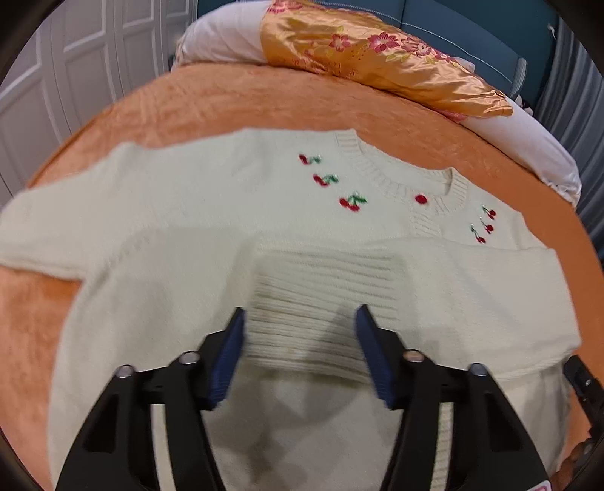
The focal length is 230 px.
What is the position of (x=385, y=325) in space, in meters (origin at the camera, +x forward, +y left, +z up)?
(0.127, -0.048, -0.042)

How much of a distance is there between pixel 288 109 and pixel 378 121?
0.484 feet

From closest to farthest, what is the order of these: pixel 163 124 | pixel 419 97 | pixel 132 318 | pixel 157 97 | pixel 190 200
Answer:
1. pixel 132 318
2. pixel 190 200
3. pixel 163 124
4. pixel 157 97
5. pixel 419 97

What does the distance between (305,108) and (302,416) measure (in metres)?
0.380

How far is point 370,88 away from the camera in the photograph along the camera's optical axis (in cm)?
47.9

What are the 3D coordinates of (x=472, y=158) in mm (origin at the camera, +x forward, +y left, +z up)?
(336, -326, 183)

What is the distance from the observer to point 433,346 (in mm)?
122

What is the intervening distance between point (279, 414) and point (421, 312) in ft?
0.346

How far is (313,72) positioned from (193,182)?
0.558 m

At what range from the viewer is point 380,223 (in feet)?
0.585

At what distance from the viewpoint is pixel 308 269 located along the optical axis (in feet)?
0.470

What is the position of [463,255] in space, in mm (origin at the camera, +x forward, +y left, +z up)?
(171, -141, -2)

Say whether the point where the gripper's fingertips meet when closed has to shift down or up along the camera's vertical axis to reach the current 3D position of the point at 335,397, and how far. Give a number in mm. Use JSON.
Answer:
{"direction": "down", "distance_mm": 40}

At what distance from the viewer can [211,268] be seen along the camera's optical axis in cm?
13.6

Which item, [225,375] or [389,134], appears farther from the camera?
[389,134]

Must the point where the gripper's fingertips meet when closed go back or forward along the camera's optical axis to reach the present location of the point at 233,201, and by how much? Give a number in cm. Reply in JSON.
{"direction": "forward", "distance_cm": 3.8}

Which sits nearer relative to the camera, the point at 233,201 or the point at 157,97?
the point at 233,201

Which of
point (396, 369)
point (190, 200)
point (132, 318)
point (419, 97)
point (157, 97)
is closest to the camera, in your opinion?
point (396, 369)

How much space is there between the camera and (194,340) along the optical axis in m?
0.110

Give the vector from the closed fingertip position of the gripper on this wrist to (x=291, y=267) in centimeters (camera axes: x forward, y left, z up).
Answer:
(1.3, 0.7, 2.6)

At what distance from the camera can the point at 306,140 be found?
0.766ft

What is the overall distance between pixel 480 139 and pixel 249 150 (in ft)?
2.044

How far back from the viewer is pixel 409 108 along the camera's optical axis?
42.5 cm

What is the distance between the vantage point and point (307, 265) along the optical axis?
145 millimetres

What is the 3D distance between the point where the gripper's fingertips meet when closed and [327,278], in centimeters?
2.6

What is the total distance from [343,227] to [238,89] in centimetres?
37.7
